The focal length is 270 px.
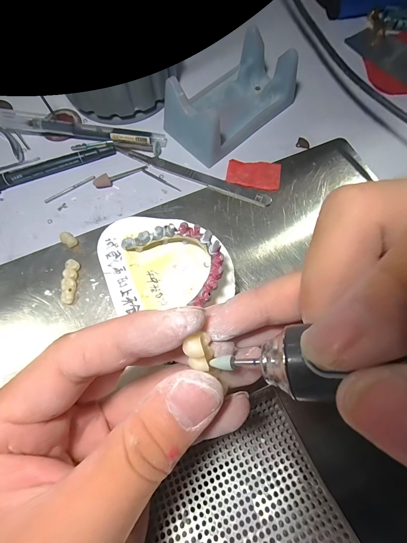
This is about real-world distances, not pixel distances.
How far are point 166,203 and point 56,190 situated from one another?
0.301 feet

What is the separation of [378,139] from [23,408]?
1.034 ft

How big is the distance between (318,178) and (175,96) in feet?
0.425

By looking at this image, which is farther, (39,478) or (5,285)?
(5,285)

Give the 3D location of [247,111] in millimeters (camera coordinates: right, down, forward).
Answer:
(39, -141, 236)

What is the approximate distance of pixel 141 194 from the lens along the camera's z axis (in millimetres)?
217

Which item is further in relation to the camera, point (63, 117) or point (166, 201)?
point (63, 117)

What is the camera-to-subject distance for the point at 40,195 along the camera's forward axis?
21.6 cm

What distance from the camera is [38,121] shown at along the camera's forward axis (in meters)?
0.223

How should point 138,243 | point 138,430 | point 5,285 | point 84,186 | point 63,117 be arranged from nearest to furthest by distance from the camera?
point 138,430, point 138,243, point 5,285, point 84,186, point 63,117

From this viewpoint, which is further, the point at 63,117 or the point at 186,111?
the point at 63,117

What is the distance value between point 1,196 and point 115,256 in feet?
0.485

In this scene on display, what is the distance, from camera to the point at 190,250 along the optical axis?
14.9 centimetres

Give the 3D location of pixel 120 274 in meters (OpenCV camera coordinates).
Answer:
(-0.044, 0.001, 0.141)

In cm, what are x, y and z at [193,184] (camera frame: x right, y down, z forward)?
(-0.8, -7.1, 21.8)

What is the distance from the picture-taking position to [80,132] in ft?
0.741

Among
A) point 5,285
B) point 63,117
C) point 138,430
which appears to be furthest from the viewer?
point 63,117

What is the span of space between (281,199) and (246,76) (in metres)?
0.124

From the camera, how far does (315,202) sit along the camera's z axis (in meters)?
0.209

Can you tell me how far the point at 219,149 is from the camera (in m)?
0.216

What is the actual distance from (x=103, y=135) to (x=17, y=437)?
0.223 m

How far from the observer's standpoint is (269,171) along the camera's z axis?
221 mm

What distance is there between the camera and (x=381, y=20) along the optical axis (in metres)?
0.274
